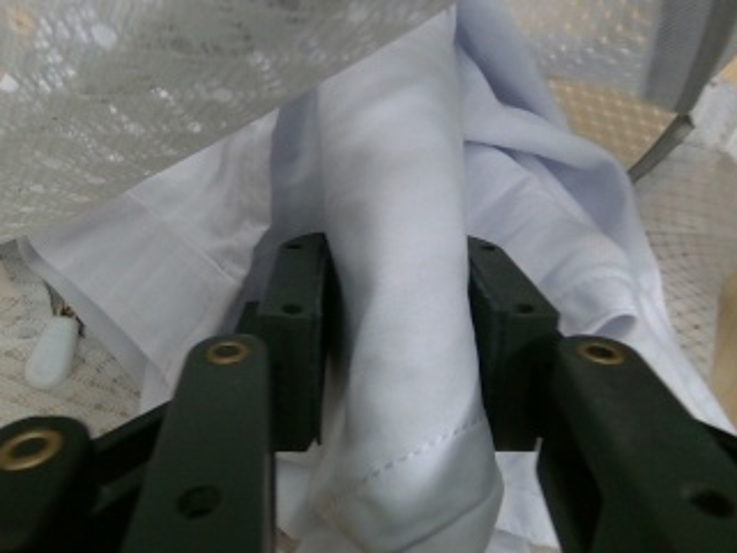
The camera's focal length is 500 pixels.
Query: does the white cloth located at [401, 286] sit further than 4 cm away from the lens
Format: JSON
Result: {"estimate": true}
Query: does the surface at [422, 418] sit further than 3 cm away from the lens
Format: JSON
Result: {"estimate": true}
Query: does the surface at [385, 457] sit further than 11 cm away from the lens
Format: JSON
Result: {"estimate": false}
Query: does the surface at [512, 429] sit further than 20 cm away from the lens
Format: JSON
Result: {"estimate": false}
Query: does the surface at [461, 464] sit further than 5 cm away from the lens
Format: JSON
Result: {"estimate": true}
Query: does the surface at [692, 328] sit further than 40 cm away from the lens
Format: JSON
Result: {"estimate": false}
